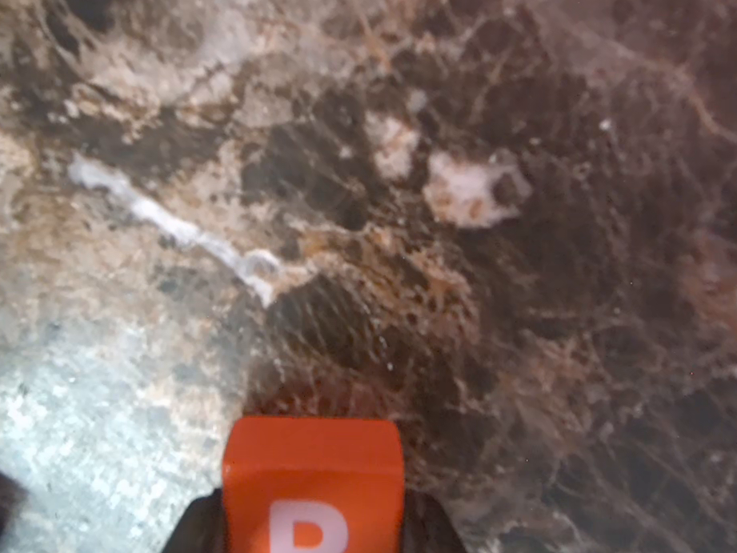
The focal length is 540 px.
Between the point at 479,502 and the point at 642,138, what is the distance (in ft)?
0.219

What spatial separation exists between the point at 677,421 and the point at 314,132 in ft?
0.261

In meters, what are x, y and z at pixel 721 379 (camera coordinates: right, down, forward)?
(0.060, 0.016, 0.104)

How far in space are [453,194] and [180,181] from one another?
47 millimetres

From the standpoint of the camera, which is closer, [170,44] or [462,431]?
[170,44]

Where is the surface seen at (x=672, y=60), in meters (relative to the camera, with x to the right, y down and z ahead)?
(0.047, -0.032, 0.089)

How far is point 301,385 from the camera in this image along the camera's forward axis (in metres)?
0.101

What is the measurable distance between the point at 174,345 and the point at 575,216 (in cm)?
7.4

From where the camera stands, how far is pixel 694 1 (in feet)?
0.286

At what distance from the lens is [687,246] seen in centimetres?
9.7

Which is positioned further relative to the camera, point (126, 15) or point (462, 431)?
point (462, 431)

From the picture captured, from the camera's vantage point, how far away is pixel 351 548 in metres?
0.092

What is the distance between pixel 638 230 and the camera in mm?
96

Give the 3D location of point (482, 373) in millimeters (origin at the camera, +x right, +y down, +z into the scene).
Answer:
(20, 16, 102)

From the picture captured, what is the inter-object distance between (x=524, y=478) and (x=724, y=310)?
0.044m

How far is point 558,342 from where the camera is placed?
10.1cm

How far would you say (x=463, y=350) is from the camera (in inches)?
3.96

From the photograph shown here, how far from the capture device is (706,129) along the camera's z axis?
92 mm

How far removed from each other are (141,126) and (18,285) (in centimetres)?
3.7

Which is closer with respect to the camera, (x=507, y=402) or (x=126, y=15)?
(x=126, y=15)

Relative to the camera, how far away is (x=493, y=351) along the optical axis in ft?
0.331
